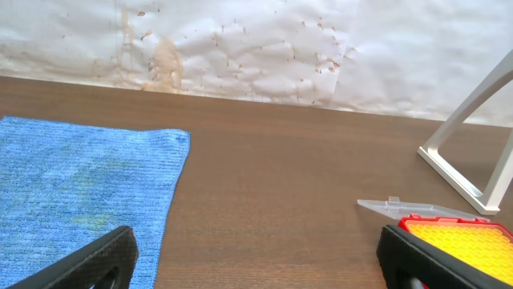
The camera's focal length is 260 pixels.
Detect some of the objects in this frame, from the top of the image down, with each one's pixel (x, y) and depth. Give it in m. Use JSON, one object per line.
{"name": "blue cloth", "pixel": [63, 186], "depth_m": 0.315}
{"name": "white plastic stand", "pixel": [487, 202], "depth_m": 0.378}
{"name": "red and yellow box", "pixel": [486, 246], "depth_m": 0.257}

